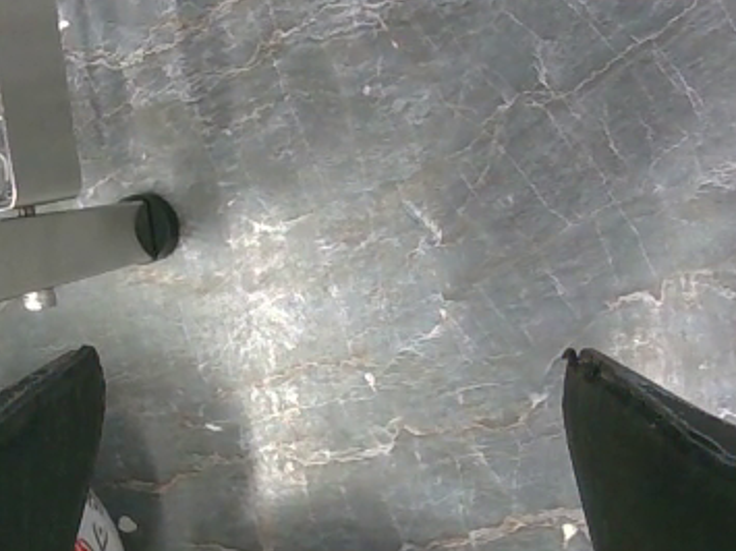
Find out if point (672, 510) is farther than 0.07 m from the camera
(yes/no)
yes
